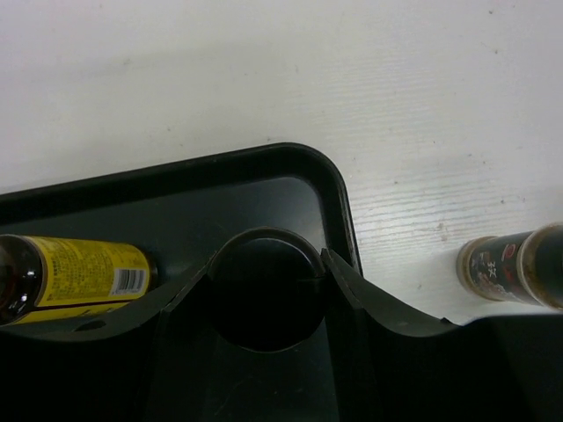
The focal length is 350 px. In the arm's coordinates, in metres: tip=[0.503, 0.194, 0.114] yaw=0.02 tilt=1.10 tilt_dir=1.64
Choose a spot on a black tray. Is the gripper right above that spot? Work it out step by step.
Black tray: pixel (177, 210)
Where the gripper would land: (271, 258)
Error right in the picture ~ -0.078 m
Error up in the picture ~ 0.044 m
Picture right, in the arm's axes = (cos(yaw), sin(yaw)) = (cos(0.02), sin(0.02)) = (1.000, 0.020)
Picture up, in the arm's axes = (-sin(yaw), cos(yaw)) = (-0.020, 1.000)
Move = error right * picture right + error up * picture up = -0.078 * (1.000, 0.020) + 0.044 * (-0.020, 1.000) = (-0.079, 0.042) m
New position = tip + move = (0.503, 0.194) + (-0.079, 0.042) = (0.424, 0.236) m
Distance to move = sqrt((-0.079)**2 + 0.042**2) = 0.089 m
Lined up (within 0.02 m)? 0.089 >= 0.02, so no
